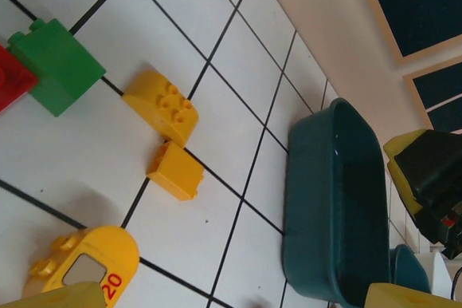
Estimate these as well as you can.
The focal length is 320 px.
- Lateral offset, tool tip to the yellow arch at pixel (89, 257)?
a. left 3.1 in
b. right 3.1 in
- a
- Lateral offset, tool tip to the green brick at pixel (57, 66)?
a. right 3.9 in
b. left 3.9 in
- b
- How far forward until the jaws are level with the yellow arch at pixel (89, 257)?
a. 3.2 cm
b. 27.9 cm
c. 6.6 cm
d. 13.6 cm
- c
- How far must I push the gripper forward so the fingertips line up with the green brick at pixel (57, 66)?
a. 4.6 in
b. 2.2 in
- a
